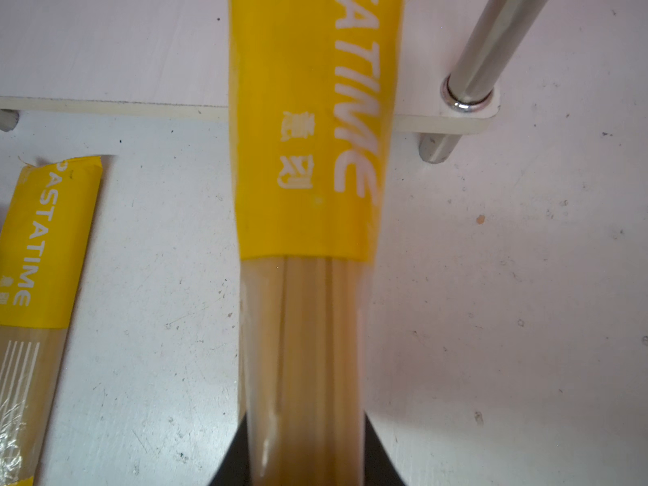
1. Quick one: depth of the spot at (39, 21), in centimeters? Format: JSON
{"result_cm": 22.3}
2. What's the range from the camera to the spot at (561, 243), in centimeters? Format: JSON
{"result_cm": 22.7}
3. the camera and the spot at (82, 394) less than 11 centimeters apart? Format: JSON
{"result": false}
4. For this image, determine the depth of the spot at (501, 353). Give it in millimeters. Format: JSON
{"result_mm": 211}
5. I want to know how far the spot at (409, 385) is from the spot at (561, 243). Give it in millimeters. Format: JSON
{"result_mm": 156}
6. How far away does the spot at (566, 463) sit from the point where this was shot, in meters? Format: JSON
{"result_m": 0.195}
